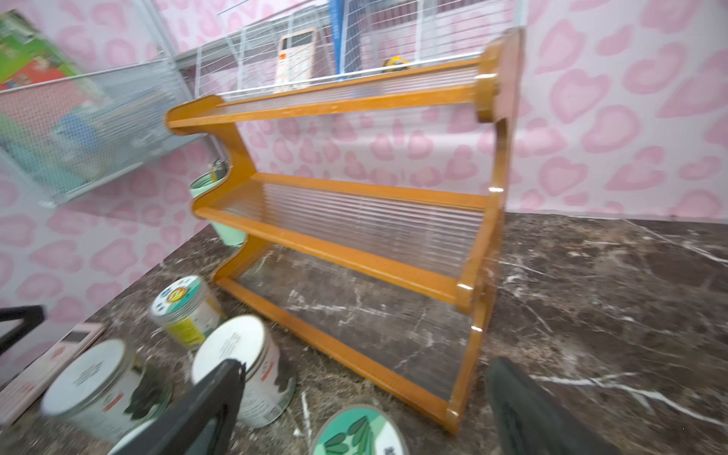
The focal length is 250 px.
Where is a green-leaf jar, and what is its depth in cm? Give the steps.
Pixel: (358, 433)
Opposite edges: (320, 429), (398, 429)
Size in the image = 398 - 320 = 78 px
Actual size: about 6.8 cm
Distance from the camera = focal length * actual size / size in the image = 250 * 6.8 / 78 = 21.8 cm
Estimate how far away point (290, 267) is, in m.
0.53
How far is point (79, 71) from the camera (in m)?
0.52
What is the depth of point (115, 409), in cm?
31.4
